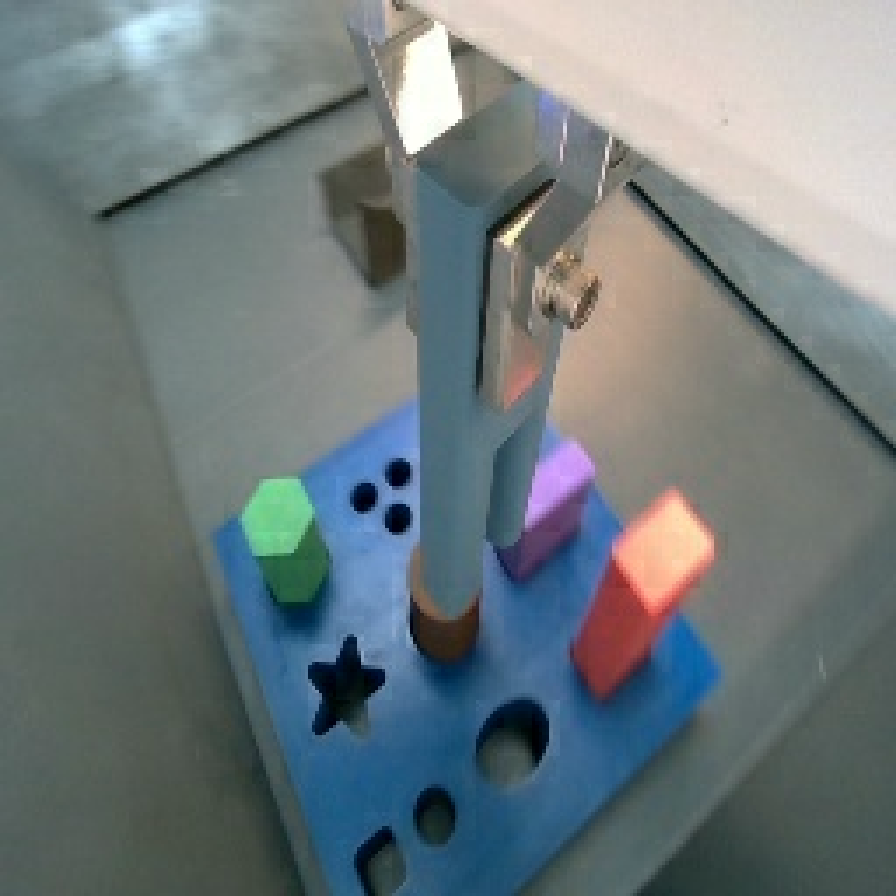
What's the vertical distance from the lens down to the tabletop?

365 mm

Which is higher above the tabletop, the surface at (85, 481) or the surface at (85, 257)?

The surface at (85, 481)

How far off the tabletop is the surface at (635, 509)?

0 mm

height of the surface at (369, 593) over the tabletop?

50 mm

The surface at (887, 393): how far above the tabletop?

19 mm

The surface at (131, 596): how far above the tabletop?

47 mm

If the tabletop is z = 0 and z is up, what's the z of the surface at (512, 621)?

49 mm

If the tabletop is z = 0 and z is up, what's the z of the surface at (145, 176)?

16 mm

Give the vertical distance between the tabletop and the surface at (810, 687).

0 mm

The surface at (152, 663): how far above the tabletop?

46 mm

